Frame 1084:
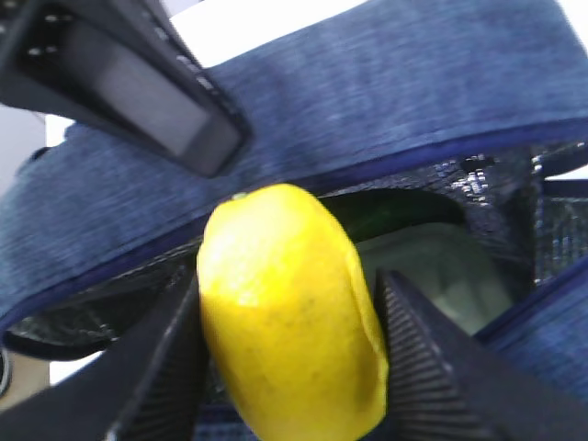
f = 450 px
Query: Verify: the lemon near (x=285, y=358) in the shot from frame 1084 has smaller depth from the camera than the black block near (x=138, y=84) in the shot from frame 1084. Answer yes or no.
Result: Yes
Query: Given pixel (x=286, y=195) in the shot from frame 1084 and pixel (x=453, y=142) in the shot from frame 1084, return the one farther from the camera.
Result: Pixel (x=453, y=142) in the shot from frame 1084
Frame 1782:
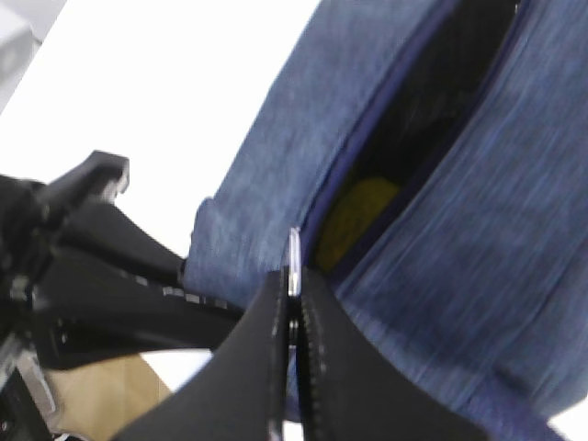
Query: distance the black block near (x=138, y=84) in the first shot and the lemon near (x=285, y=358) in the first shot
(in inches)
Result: 3.7 inches
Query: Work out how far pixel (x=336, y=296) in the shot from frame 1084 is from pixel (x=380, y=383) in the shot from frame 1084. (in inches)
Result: 1.0 inches
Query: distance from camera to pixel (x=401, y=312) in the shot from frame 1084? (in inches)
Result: 3.8 inches
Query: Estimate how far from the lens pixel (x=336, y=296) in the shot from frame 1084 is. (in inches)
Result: 3.9 inches
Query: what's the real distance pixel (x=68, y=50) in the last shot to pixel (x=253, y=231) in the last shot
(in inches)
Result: 24.5 inches
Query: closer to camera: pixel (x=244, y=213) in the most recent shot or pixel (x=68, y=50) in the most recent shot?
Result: Pixel (x=244, y=213) in the most recent shot
